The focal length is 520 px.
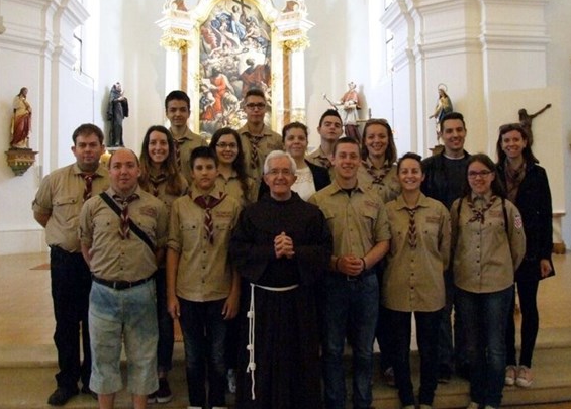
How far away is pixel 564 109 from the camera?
10684mm

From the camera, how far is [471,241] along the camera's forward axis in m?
3.35

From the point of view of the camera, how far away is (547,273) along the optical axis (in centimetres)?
357

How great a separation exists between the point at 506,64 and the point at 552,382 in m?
8.39

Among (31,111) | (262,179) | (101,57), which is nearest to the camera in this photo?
(262,179)

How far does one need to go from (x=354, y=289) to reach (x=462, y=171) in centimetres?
133

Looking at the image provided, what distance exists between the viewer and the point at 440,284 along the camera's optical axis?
325 cm

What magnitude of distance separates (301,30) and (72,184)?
13.2m

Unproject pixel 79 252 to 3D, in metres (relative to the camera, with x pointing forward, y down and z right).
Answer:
(3.34, 0.31, -1.33)

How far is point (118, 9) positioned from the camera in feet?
50.9

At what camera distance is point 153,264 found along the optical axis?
3082 millimetres

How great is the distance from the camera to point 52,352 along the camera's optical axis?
390 centimetres

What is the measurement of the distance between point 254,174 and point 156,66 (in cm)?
1359

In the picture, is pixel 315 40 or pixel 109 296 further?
pixel 315 40

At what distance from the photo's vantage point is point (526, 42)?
10.5 metres

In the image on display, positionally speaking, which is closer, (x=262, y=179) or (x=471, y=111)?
(x=262, y=179)

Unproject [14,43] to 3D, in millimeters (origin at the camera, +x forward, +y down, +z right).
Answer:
(10232, -3164, -5334)

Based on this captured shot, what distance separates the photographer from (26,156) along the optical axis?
32.9 ft

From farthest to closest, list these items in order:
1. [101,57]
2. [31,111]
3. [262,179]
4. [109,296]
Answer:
[101,57] → [31,111] → [262,179] → [109,296]

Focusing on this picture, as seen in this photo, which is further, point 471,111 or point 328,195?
point 471,111

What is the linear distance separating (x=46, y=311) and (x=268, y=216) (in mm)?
3526

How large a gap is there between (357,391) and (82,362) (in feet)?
6.25

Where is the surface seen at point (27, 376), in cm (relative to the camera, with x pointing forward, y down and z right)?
(377, 126, -189)
